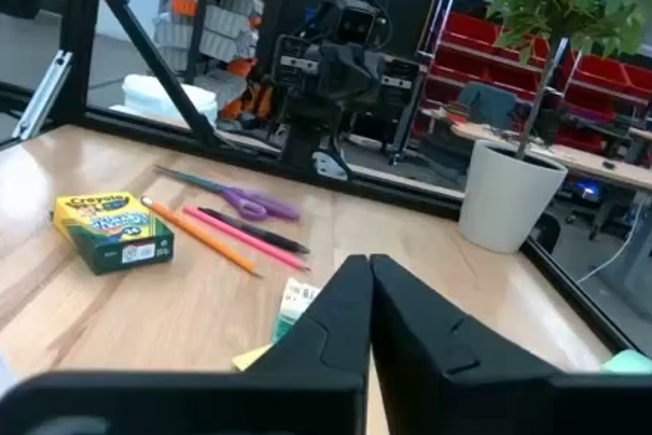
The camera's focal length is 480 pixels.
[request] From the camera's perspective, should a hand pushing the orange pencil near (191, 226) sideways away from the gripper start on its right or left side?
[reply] right
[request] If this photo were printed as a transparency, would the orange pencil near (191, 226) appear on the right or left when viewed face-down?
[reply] right
